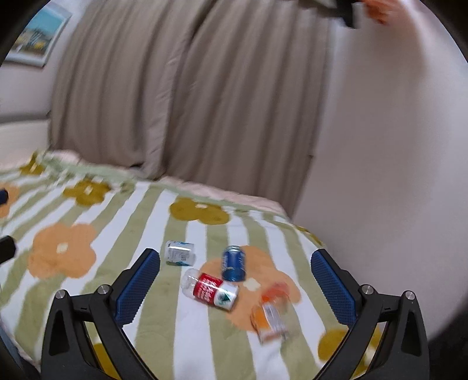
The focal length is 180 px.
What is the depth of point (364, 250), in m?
0.582
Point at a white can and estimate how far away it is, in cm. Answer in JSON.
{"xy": [179, 252], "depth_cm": 43.9}
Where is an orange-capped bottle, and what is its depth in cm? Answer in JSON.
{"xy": [270, 317], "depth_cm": 28.2}
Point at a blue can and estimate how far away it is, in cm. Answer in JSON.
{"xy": [233, 264], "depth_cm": 43.9}
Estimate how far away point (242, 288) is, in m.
0.414
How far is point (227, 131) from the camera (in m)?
1.071
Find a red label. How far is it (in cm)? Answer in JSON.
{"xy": [211, 290], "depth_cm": 33.8}
